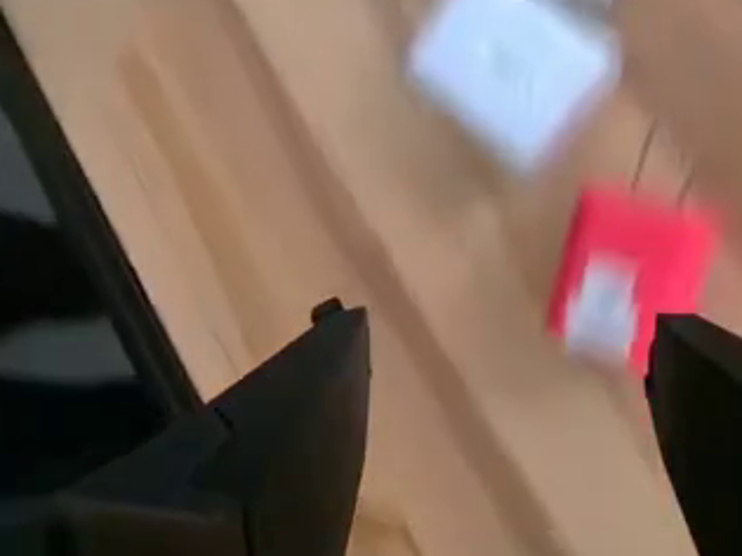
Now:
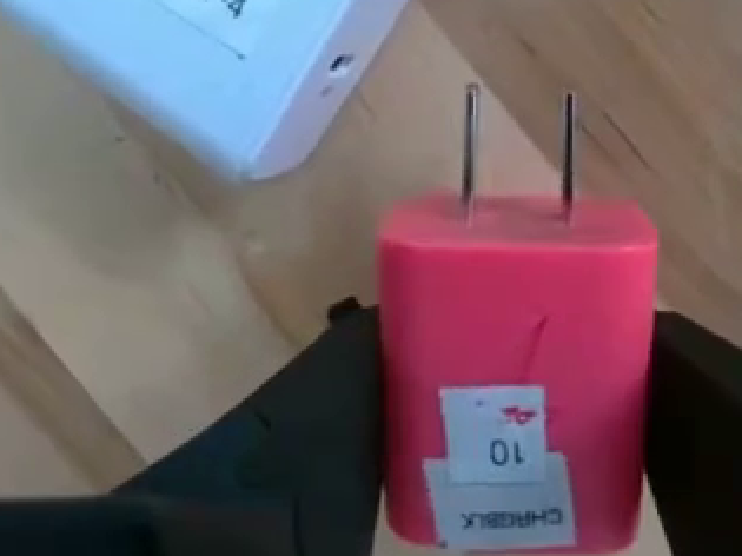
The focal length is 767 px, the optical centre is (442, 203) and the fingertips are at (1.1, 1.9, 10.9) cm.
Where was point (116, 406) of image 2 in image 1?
[423, 295]
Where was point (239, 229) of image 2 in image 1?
[509, 202]
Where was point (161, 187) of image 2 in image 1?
[469, 180]
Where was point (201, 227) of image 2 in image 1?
[487, 200]
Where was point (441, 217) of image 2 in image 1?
[618, 192]
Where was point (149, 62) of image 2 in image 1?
[490, 107]
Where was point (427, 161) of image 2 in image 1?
[620, 161]
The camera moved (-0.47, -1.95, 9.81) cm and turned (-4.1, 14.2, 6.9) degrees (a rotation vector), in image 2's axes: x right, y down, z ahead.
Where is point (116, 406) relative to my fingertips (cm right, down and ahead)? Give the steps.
Match in image 1: (423, 295)
Lens distortion: small
Without the rotation = (423, 295) rotated by (4.1, -14.2, -6.9) degrees = (237, 255)
Shift in y = 255 - 406 = -151 px
Pixels from centre = 255 - 203 = 52 px
Depth = (focal length · move down - pixels from centre · move ahead) / shift = (767 · (-1.95) - 52 · 9.81) / (-151) = (-1495.65 - 510.12) / (-151) = -2005.77 / (-151) = 13.3 cm
Right of the camera = (x - centre x) · depth / focal length = (116 - 442) · 13.3 / 767 = -5.7 cm
Down from the camera = (y - centre y) · depth / focal length = (406 - 203) · 13.3 / 767 = 3.5 cm
From the fingertips = (right, down, depth) - fingertips = (-5.7, 3.5, 13.3) - (1.1, 1.9, 10.9) = (-6.8, 1.6, 2.4) cm
If I closed now, would that point be between the fingertips? no
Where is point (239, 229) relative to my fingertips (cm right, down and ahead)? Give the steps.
Match in image 1: (509, 202)
Lens distortion: small
Without the rotation = (509, 202) rotated by (4.1, -14.2, -6.9) degrees = (314, 150)
Shift in y = 150 - 229 = -79 px
Pixels from centre = 150 - 203 = -53 px
Depth = (focal length · move down - pixels from centre · move ahead) / shift = (767 · (-1.95) - (-53) · 9.81) / (-79) = (-1495.65 - (-519.93)) / (-79) = -975.72 / (-79) = 12.4 cm
Right of the camera = (x - centre x) · depth / focal length = (239 - 442) · 12.4 / 767 = -3.3 cm
Down from the camera = (y - centre y) · depth / focal length = (229 - 203) · 12.4 / 767 = 0.4 cm
From the fingertips = (right, down, depth) - fingertips = (-3.3, 0.4, 12.4) - (1.1, 1.9, 10.9) = (-4.4, -1.5, 1.5) cm
If I closed now, would that point be between the fingertips? no
